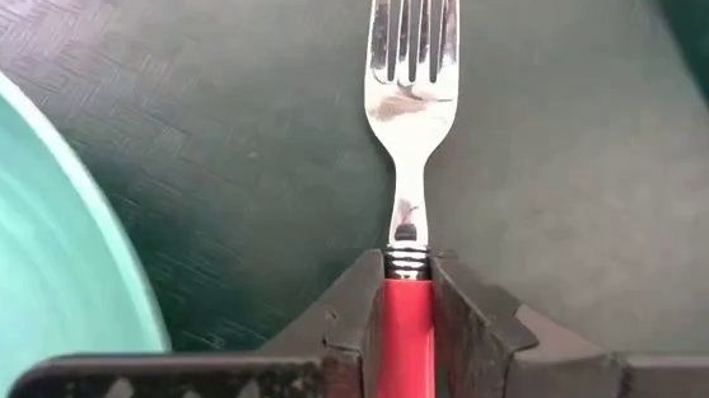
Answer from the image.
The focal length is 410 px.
the fork at pixel column 409, row 101 left/right from fingers (mm; positive means right) = 2
end effector approach offset of the fork at pixel column 409, row 101 (mm) = 31
the fork at pixel column 409, row 101 height off gripper centerline, wrist view (mm; use signs: + is down) = -40
